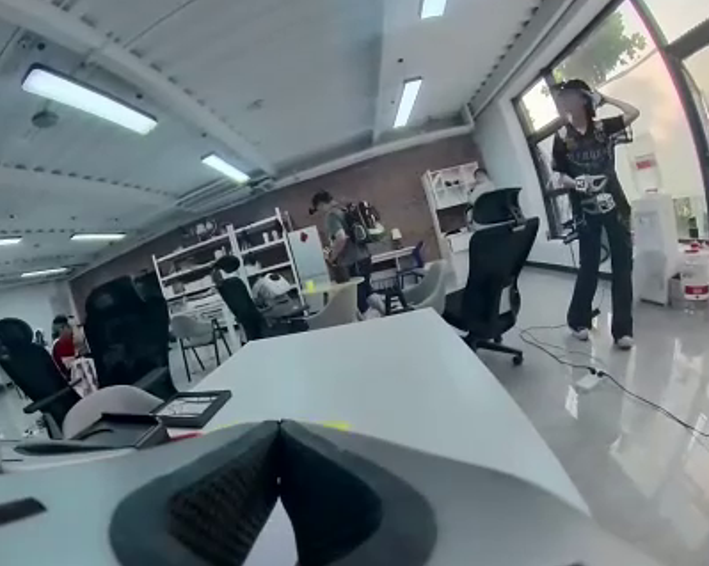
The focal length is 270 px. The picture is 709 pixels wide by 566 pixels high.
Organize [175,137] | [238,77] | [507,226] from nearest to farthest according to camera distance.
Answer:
[507,226] → [238,77] → [175,137]

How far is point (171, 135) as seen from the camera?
237.0cm

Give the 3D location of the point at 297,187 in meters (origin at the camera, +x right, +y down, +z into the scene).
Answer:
(-0.927, -1.671, 4.439)

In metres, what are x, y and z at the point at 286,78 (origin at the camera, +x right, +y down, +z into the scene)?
(-0.567, -2.087, 2.304)

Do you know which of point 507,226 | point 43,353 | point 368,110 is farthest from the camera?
point 368,110

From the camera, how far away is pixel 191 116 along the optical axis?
6.756ft

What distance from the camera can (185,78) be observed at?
169.7cm

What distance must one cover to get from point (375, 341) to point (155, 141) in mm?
3328

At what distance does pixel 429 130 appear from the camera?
4.282 metres

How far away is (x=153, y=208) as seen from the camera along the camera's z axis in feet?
12.501

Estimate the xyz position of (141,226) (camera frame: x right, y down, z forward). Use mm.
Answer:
(-3839, -1113, 3868)

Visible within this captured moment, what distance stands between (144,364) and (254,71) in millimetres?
2608

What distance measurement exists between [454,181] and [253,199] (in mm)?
3413

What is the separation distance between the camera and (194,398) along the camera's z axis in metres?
0.447

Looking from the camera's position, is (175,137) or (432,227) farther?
(432,227)

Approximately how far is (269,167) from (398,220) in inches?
89.89

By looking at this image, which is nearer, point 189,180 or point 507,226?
point 507,226

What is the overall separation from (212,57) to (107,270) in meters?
4.683

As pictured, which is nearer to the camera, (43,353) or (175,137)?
(43,353)

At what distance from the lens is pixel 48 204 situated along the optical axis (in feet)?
6.823

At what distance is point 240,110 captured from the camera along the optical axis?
2.526 metres

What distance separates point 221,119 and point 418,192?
3148mm

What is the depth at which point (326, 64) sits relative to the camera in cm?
229.3
